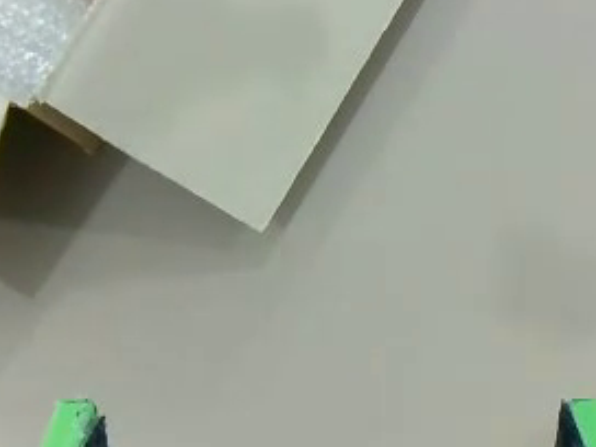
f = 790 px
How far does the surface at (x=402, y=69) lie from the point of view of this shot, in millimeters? 421
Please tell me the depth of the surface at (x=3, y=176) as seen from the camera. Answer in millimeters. 434
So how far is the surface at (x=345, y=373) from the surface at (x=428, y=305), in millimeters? 55
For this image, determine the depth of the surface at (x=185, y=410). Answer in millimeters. 406
